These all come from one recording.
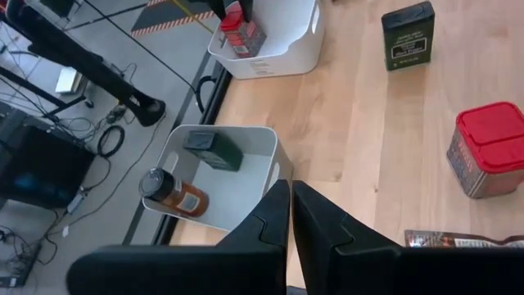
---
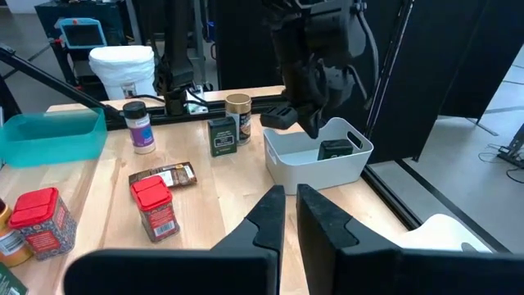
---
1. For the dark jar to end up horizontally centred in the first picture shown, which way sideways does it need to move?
right
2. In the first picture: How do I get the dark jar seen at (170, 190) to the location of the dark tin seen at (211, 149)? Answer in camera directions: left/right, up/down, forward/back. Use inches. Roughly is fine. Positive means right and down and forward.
[2, -2, 1]
